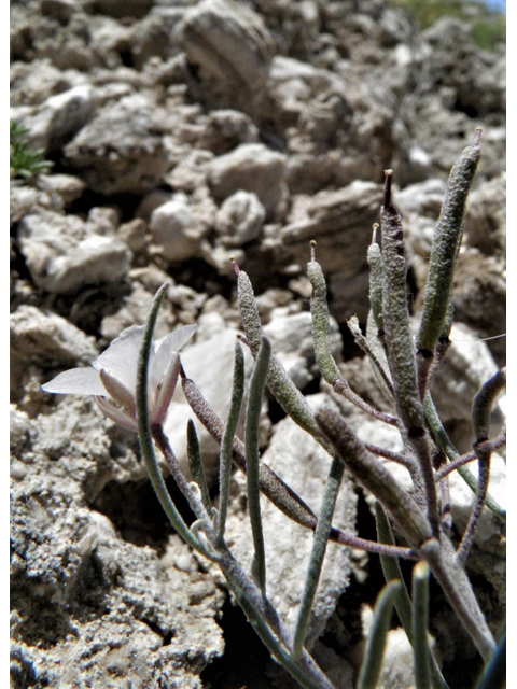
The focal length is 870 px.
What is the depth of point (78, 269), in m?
0.17
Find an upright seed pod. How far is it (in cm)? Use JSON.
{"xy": [403, 348], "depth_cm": 8.8}
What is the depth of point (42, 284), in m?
0.16
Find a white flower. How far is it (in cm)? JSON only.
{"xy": [124, 376], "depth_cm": 9.9}
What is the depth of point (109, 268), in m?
0.17
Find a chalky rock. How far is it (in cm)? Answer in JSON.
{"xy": [294, 536], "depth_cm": 13.1}
